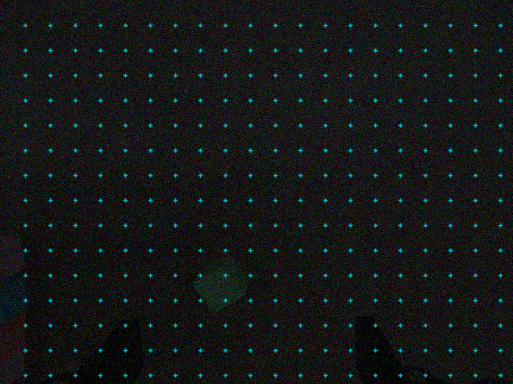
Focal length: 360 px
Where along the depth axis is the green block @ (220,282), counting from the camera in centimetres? 56.1
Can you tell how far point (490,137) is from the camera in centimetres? 55.6
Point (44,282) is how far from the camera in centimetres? 64.7
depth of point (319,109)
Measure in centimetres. 56.7
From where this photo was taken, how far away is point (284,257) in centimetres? 61.1
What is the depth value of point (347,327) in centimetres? 62.5
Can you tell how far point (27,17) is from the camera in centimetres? 57.3
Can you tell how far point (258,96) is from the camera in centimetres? 57.0
